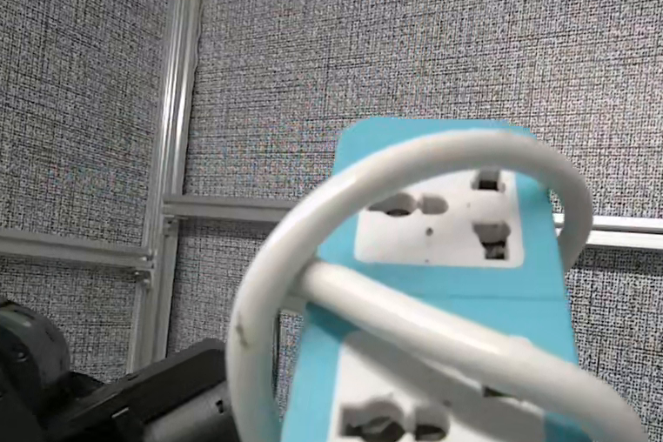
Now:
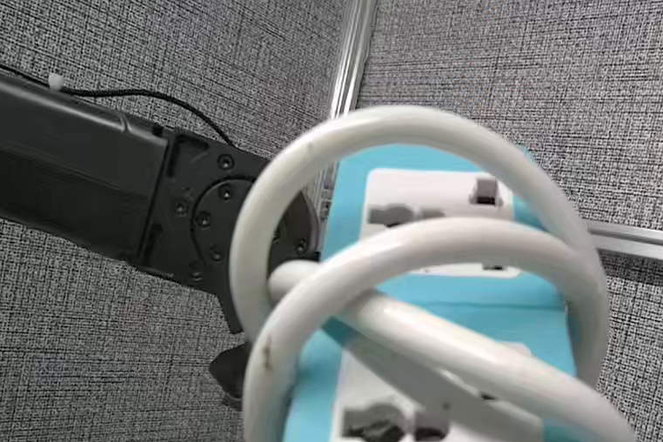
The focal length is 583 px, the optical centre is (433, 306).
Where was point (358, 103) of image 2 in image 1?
[192, 112]
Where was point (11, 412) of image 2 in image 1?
out of view
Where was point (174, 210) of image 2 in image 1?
moved
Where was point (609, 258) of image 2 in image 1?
hidden
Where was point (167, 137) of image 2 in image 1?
moved
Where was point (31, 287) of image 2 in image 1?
out of view
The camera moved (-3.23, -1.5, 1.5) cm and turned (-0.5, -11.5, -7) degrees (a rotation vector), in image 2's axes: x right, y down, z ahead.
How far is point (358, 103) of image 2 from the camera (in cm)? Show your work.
In image 1: (192, 112)
Lens distortion: small, but non-square pixels can throw off triangulation
Depth ≈ 103.9 cm
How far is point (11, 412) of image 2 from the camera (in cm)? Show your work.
In image 1: out of view, so can't triangulate
Depth ≈ 76.9 cm
